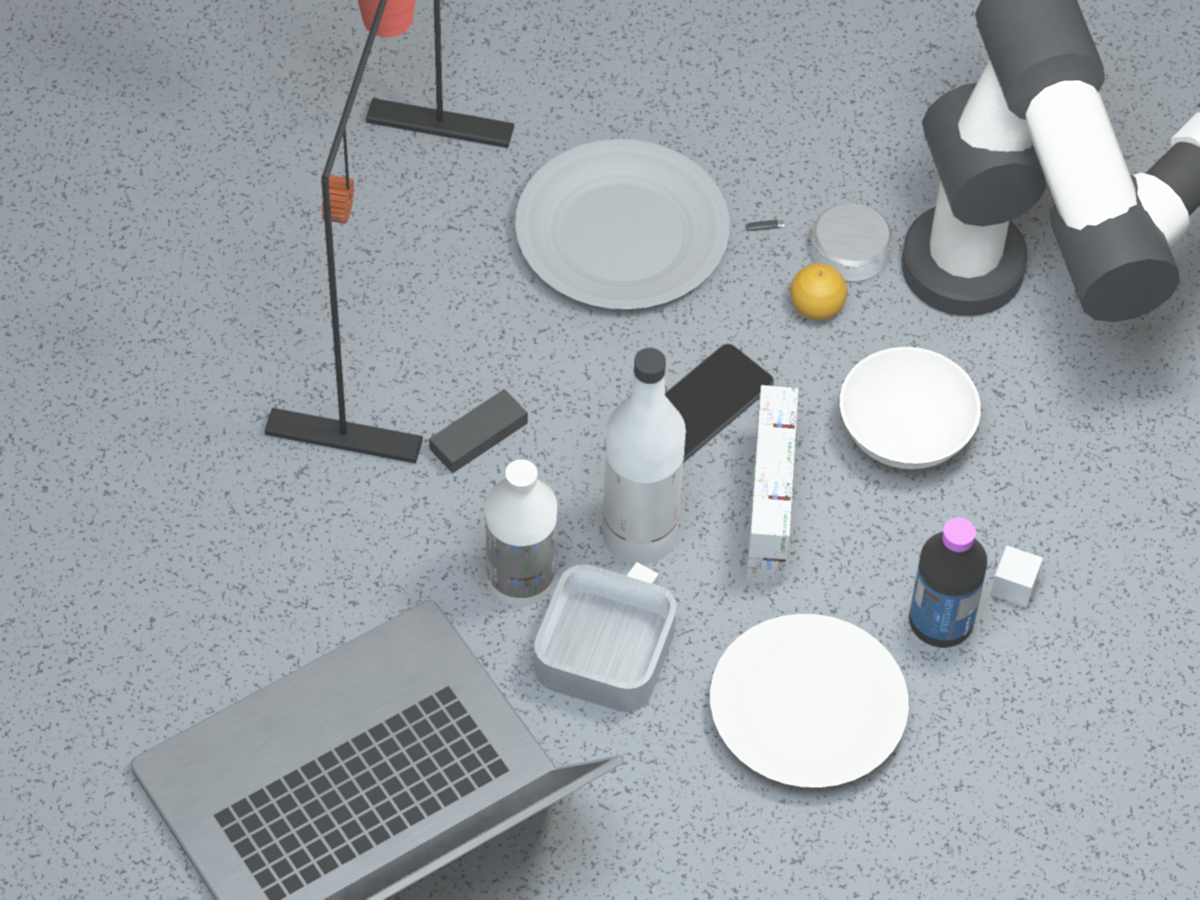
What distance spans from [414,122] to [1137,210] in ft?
2.727

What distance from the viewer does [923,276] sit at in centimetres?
353.9

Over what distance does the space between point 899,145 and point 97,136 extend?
87.7cm

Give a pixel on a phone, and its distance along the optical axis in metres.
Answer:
(716, 394), 3.482 metres

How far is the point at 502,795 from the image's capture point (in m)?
3.212

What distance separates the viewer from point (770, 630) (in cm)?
331.2

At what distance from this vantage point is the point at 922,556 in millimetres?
3248

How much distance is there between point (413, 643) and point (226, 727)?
20.2 cm

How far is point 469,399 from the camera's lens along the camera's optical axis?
348.2 centimetres

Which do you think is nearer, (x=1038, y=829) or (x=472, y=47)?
(x=1038, y=829)

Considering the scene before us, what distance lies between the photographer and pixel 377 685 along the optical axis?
327.6cm

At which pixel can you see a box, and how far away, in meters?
(772,485), 3.321 meters

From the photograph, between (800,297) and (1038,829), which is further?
(800,297)

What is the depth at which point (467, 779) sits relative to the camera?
126.75 inches

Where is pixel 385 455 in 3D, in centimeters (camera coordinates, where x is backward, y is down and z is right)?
(-343.2, 0.6, -21.9)

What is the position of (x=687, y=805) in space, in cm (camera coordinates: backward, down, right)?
(-322.4, 34.1, 8.4)

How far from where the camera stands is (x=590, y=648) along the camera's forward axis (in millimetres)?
3315

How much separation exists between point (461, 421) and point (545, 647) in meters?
0.276

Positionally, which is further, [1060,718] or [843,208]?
[843,208]
